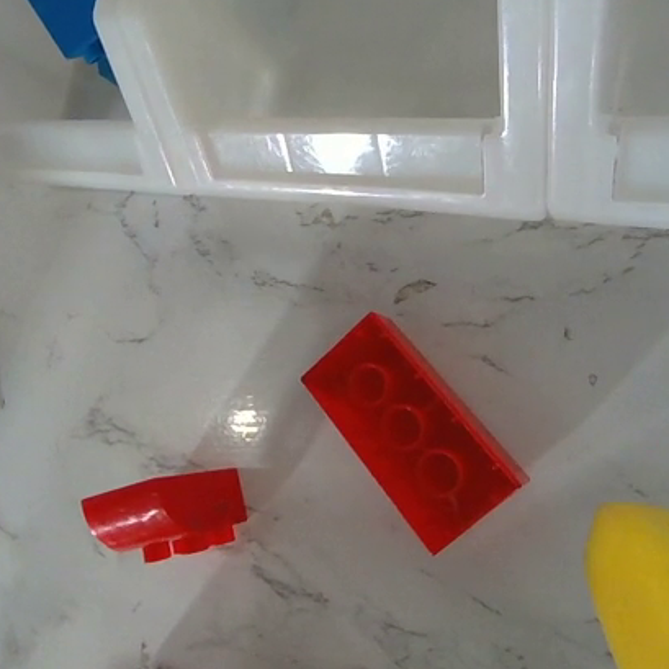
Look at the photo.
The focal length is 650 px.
Input: If I tell someone standing where the camera is to look right of the smaller red lego near 188,512 to find the translucent red lego near 421,442, is that correct advice?
Output: Yes
Input: Sorting the smaller red lego near 188,512 and the translucent red lego near 421,442 by pixel x in ascending order, which comes first, the translucent red lego near 421,442 or the smaller red lego near 188,512?
Output: The smaller red lego
